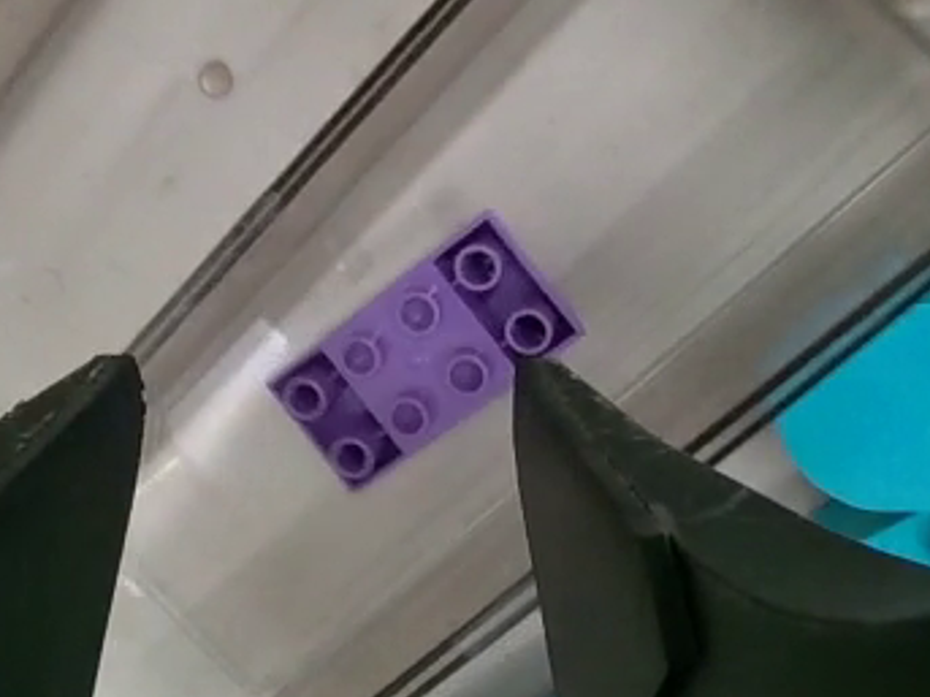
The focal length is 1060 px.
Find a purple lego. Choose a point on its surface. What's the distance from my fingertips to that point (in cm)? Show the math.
Where the fingertips would meet: at (318, 380), depth ≈ 14.9 cm
Purple lego: at (427, 351), depth ≈ 22.1 cm
Forward = object depth - fingertip depth = 22.1 - 14.9 = 7.2 cm
Right of the fingertips ≈ 2.0 cm
Down from the fingertips ≈ 0.2 cm
Total distance = √(forward² + right² + down²) = √(7.2² + 2.0² + 0.2²) = 7.5 cm
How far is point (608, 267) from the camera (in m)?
0.227
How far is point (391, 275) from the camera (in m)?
0.242
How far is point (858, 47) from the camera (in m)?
0.204
